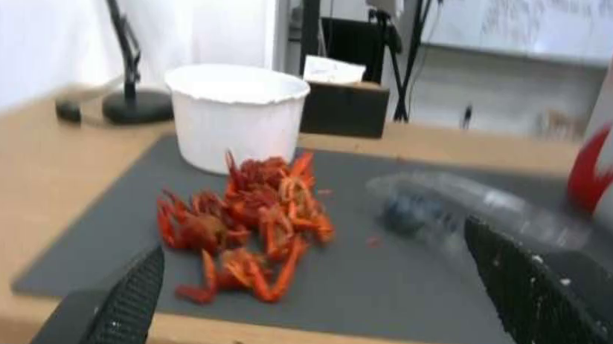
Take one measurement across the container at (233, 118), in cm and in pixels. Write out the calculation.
Actual span ≈ 18.4 cm
Opposite edges: (175, 117), (299, 121)
Span in pixels = sqrt((299 - 175)^2 + (121 - 117)^2) = 124 px
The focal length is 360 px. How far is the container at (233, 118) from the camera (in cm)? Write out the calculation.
Distance from the camera = focal length * actual span / span in pixels = 360 * 18.4 / 124 = 53.4 cm
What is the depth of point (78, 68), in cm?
89.4
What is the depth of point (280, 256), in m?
0.357
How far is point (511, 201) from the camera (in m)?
0.460
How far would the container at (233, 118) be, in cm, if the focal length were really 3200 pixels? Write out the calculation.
Distance from the camera = focal length * actual span / span in pixels = 3200 * 18.4 / 124 = 474.8 cm
